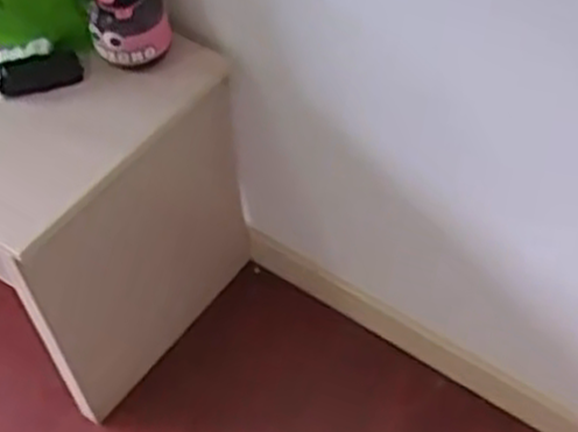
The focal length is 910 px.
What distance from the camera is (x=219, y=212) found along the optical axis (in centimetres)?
155.9

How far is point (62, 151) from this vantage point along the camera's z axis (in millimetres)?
1364

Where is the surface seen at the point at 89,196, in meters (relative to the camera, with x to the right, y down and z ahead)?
(-0.303, -0.029, 1.413)

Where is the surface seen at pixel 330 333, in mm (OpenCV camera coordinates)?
(75, 215, 1642)

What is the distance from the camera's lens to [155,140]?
1383 millimetres

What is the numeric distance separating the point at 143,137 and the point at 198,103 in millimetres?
96

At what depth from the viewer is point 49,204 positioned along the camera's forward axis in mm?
1452

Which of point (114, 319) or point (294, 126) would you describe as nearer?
point (294, 126)

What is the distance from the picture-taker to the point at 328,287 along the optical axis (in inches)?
63.11

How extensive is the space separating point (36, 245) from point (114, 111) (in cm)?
25.9

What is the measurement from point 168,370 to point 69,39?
0.625 meters

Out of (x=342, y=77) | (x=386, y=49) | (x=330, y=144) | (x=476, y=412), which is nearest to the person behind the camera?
(x=386, y=49)

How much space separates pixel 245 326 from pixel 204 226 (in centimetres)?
21.7

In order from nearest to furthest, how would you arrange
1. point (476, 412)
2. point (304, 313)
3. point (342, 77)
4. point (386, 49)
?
point (386, 49)
point (342, 77)
point (476, 412)
point (304, 313)

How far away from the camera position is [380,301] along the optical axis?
1.520 meters

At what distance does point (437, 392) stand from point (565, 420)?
230 millimetres

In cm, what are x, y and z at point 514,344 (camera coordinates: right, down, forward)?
(33.3, 18.9, 131.1)

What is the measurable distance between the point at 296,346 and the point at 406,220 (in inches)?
17.21

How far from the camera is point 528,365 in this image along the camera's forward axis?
1.326 metres

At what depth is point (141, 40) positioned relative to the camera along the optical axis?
1.272m

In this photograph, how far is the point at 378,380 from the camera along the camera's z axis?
61.13 inches

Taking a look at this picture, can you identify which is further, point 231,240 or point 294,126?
point 231,240

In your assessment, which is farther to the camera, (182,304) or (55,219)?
(182,304)
